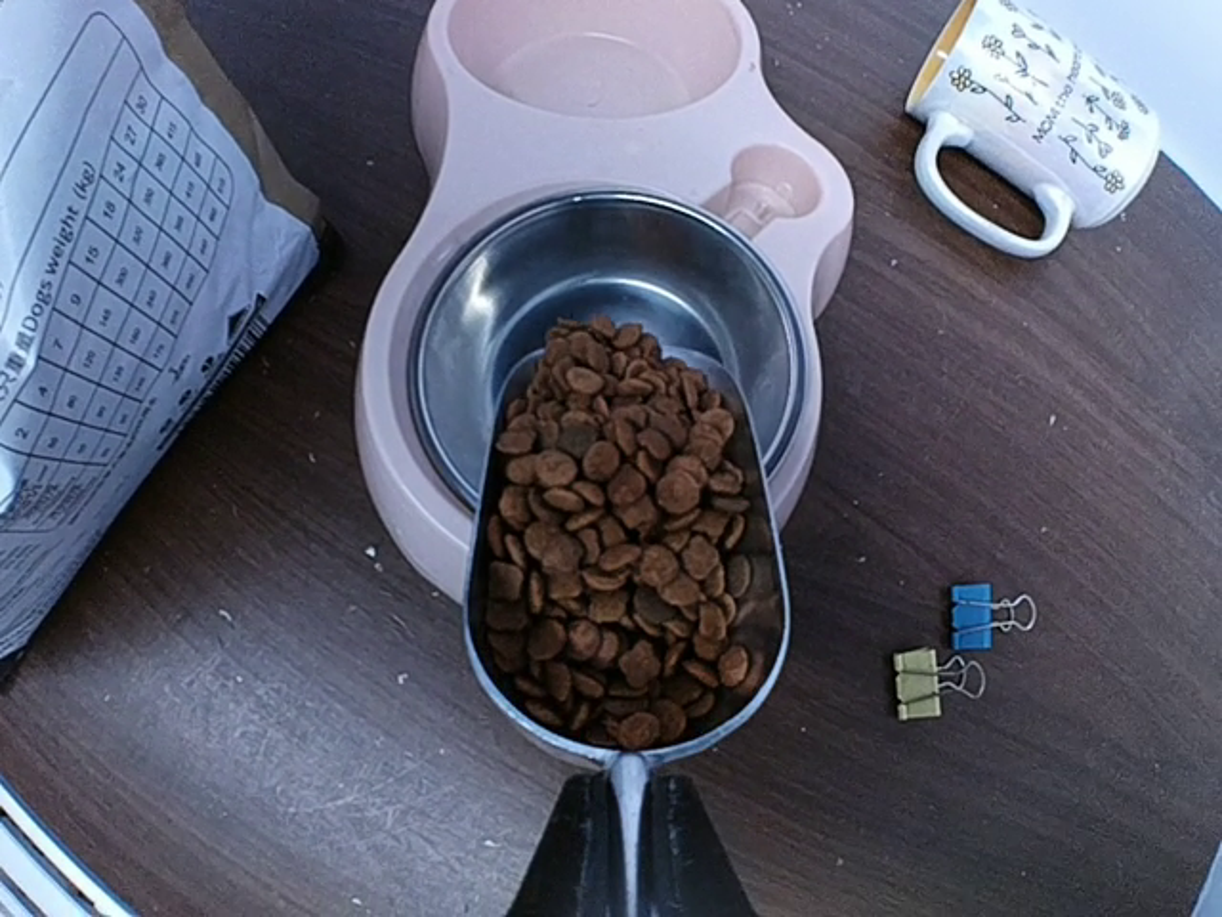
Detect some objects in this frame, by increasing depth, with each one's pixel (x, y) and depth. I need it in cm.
1. brown dog kibble: [617, 572], 11.7 cm
2. pink pet feeder: [804, 440], 18.4 cm
3. stainless steel bowl: [667, 266], 20.3 cm
4. yellow binder clip: [921, 681], 21.4 cm
5. blue binder clip: [972, 627], 22.1 cm
6. white mug: [1022, 98], 22.8 cm

